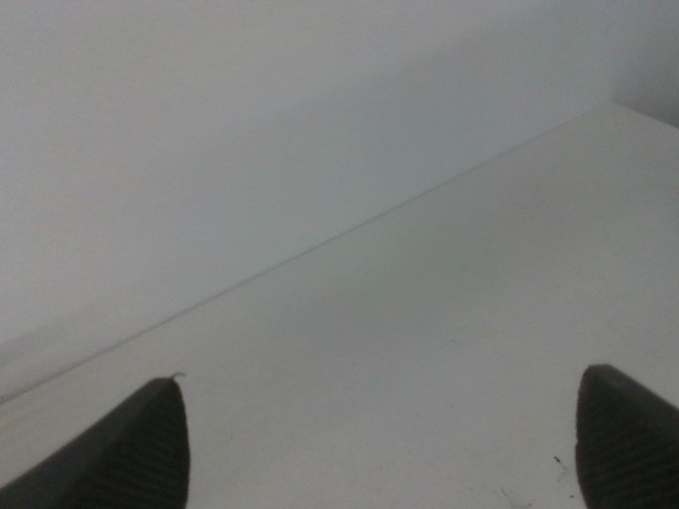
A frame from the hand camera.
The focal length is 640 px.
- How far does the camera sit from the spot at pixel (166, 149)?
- Estimated at 23.2 inches.
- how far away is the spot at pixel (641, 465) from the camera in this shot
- The spot at pixel (641, 465) sits about 3.7 inches away.
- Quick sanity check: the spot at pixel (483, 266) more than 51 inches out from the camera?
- No.
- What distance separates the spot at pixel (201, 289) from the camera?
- Approximately 27.3 inches.
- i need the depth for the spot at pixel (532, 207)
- The spot at pixel (532, 207) sits about 28.8 inches away.
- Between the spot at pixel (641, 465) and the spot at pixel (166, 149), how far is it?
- My estimate is 21.6 inches.
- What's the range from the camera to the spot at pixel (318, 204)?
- Somewhere near 28.1 inches.
